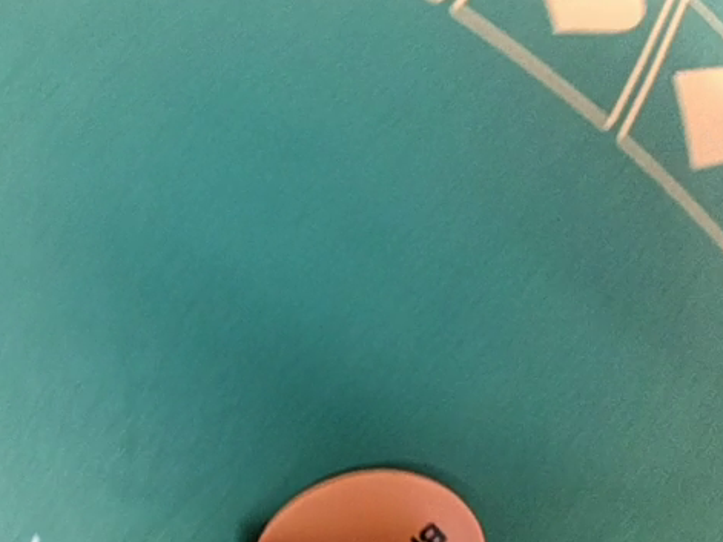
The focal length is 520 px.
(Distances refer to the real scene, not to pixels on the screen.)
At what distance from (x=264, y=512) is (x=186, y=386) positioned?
1.15 inches

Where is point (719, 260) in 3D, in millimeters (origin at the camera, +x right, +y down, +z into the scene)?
(87, -4, 107)

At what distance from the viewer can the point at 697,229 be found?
0.106 metres

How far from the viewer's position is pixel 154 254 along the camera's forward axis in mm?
92

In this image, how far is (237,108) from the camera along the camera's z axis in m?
0.095

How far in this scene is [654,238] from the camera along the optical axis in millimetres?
104

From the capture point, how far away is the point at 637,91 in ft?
0.344

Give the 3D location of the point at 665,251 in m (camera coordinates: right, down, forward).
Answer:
(0.069, -0.005, 0.105)

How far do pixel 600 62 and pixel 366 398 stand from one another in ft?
0.295

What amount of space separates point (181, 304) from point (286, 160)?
0.109 feet

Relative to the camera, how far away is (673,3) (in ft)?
0.353

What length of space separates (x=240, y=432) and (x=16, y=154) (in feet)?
0.241

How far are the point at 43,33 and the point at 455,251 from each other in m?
0.099

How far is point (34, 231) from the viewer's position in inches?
3.52

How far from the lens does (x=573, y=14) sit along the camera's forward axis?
0.104 meters

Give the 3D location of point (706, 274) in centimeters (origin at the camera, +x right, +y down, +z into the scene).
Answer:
(8.3, 0.0, 10.6)

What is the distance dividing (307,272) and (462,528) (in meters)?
0.059

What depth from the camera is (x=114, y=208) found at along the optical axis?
9.1 cm
